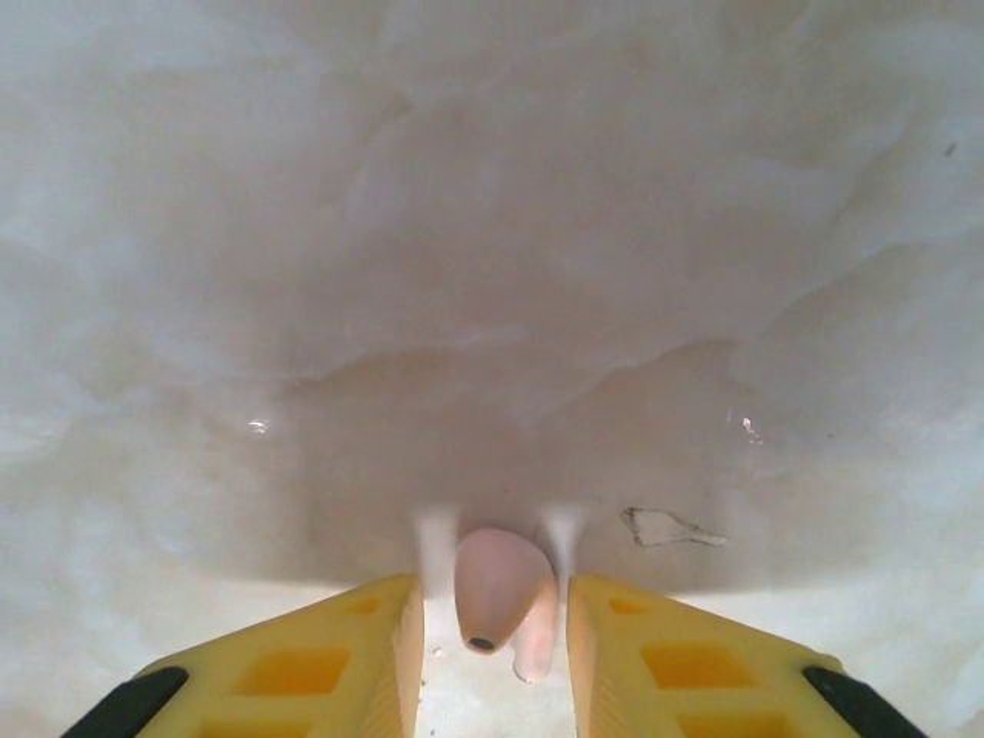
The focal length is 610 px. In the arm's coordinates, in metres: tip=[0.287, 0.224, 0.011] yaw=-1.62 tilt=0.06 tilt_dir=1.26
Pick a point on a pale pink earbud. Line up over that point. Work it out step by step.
Pale pink earbud: at (497, 588)
Spot straight below the gripper: (496, 604)
Error right in the picture ~ 0.001 m
Error up in the picture ~ 0.007 m
Picture right, in the arm's axes = (cos(yaw), sin(yaw)) = (cos(-1.62), sin(-1.62)) = (-0.049, -0.999)
Picture up, in the arm's axes = (-sin(yaw), cos(yaw)) = (0.999, -0.049)
Move = error right * picture right + error up * picture up = 0.001 * (-0.049, -0.999) + 0.007 * (0.999, -0.049) = (0.007, -0.001) m
Target = tip + move = (0.287, 0.224) + (0.007, -0.001) = (0.294, 0.223) m
Length of the move = sqrt(0.007**2 + (-0.001)**2) = 0.007 m
Lined up already (within 0.02 m)? 0.007 < 0.02, so yes
